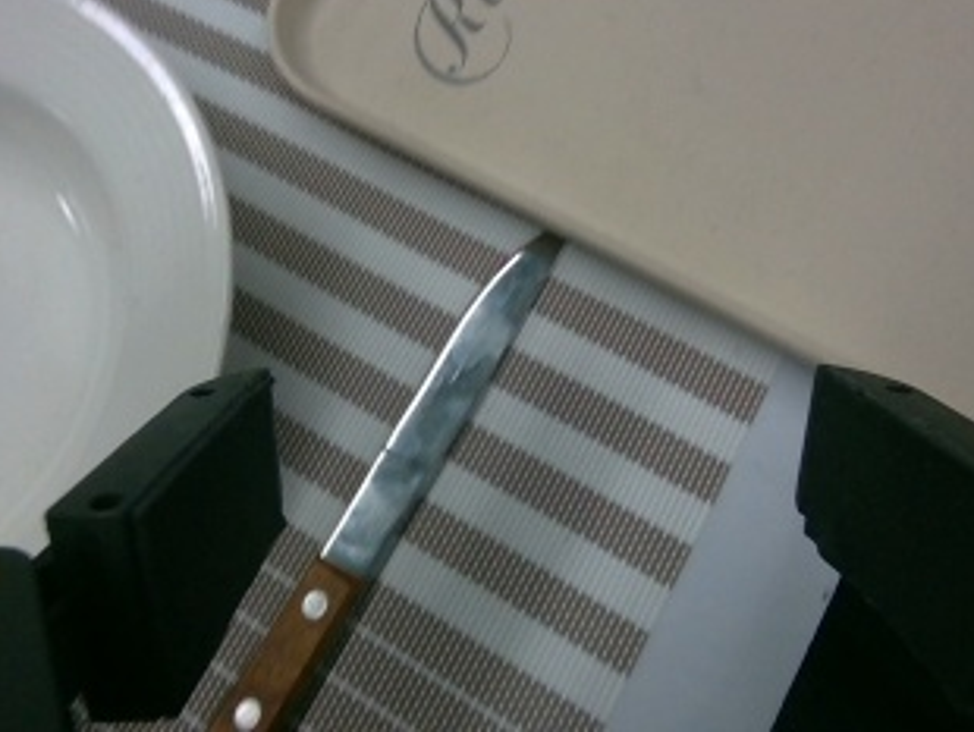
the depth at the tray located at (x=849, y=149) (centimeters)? 18.8 centimeters
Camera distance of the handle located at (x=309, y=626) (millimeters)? 160 millimeters
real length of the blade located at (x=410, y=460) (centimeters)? 10.2 centimeters
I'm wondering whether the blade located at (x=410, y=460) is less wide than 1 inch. yes
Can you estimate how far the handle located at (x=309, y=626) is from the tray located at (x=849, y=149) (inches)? 7.4 inches
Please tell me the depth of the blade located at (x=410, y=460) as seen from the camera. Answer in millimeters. 177 millimeters
